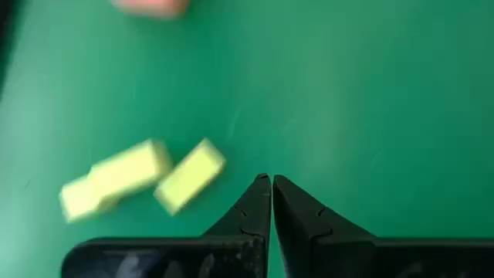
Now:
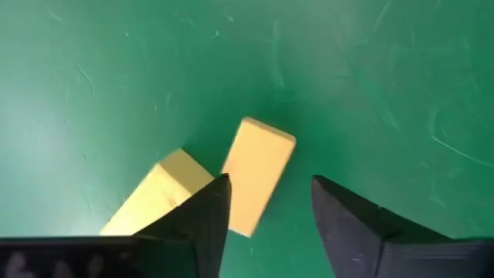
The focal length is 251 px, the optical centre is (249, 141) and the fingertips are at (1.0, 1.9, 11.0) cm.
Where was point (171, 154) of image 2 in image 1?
[156, 140]
